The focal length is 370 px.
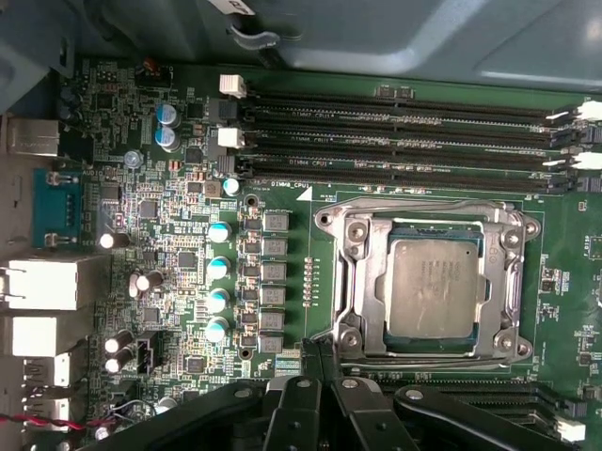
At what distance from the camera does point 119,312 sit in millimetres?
161

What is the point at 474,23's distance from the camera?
0.120 metres

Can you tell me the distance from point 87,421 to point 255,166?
133mm

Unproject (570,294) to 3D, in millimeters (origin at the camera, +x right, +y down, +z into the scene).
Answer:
(128, 29, 174)

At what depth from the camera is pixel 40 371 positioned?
0.474ft

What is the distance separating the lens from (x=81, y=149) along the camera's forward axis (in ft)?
0.487

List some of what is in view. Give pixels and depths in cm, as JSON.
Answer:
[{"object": "small flat square cpu", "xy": [435, 288], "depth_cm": 16.1}]

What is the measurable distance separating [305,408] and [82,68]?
159mm

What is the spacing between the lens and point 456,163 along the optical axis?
0.165 metres

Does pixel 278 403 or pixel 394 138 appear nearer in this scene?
pixel 278 403

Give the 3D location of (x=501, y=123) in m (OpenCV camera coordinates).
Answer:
(0.091, -0.049, 0.166)

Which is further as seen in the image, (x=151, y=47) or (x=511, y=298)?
(x=511, y=298)

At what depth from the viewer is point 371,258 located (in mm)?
160

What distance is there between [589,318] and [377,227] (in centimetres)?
11.4

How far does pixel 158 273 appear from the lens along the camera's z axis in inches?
6.32

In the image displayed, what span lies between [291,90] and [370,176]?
5.0 centimetres

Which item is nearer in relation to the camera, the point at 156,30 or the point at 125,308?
the point at 156,30

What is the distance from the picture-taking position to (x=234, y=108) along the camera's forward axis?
143mm
